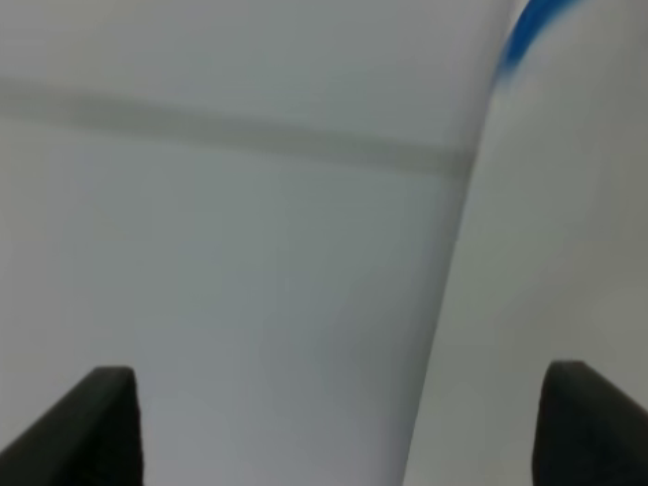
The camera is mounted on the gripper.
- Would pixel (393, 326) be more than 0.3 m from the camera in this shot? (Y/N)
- Y
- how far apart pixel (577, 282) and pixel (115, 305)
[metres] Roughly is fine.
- approx 0.29 m
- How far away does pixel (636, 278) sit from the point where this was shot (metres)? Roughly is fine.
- 0.44 m, roughly.
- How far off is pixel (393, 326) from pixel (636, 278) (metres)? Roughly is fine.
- Roughly 0.23 m in a straight line.
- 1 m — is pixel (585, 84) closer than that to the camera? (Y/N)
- Y
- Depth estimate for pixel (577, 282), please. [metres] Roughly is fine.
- Roughly 0.49 m.
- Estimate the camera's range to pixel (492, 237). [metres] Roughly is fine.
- Its depth is about 0.57 m.
